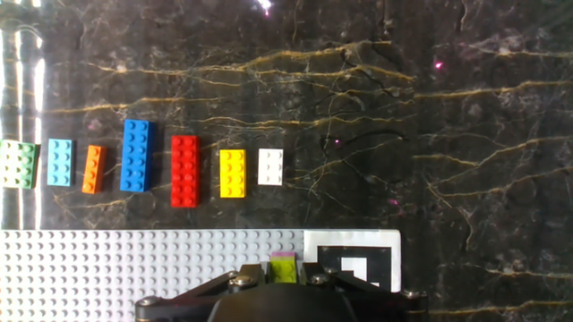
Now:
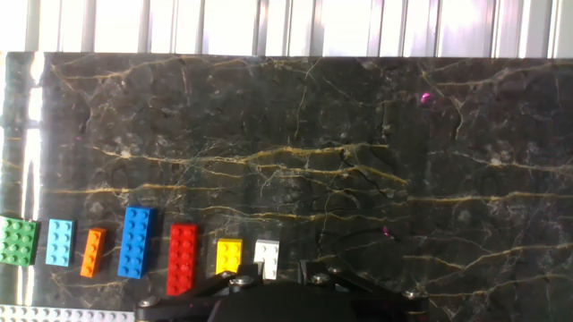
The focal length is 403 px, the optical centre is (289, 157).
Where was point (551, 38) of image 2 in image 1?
out of view
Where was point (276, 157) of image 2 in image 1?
[275, 62]
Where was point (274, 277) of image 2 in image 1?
[280, 183]
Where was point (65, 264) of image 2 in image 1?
[67, 184]
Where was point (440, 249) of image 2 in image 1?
[451, 147]
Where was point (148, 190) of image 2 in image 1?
[146, 104]
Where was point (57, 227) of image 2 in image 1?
[57, 146]
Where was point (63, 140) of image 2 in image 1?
[58, 59]
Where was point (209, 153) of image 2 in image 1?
[206, 62]
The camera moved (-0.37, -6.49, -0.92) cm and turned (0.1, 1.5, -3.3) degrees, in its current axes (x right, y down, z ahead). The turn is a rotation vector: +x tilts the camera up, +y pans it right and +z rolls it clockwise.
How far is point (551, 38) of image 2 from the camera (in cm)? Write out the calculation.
Match in image 1: out of view, so can't triangulate
Estimated depth: about 28.1 cm
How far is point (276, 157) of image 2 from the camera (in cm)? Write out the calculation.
Match in image 1: (275, 62)
Lens distortion: small
With the camera's turn undone = (275, 62) rotated by (-0.1, -1.5, 3.3) degrees = (270, 62)
Shift in y = 62 - 157 = -95 px
Pixels from centre = 62 - 157 = -95 px
Depth = (focal length * move down - pixels from centre * move ahead) / shift = (403 * (-6.49) - (-95) * (-0.92)) / (-95) = (-2615.47 - 87.4) / (-95) = -2702.87 / (-95) = 28.5 cm
